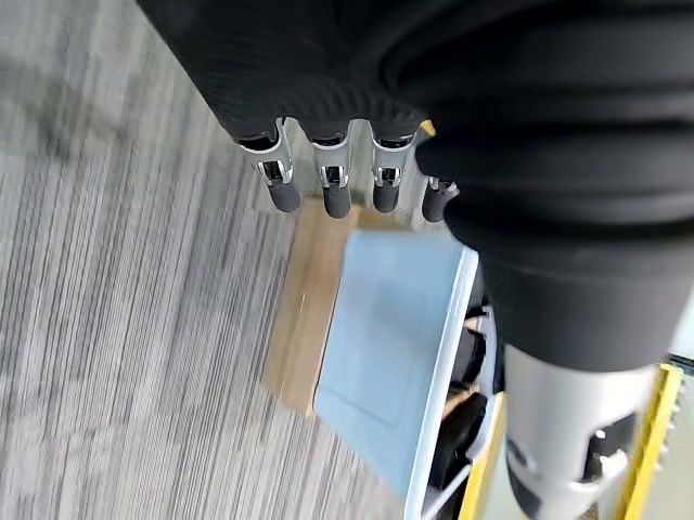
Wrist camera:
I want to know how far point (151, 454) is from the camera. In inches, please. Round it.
Close to 20 inches.
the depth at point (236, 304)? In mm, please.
Close to 578 millimeters.
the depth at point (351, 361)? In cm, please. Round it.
52 centimeters.
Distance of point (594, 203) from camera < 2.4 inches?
Yes
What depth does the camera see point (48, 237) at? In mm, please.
Depth: 379 millimeters.
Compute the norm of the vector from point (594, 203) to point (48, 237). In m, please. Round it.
Around 0.50 meters, point to point.
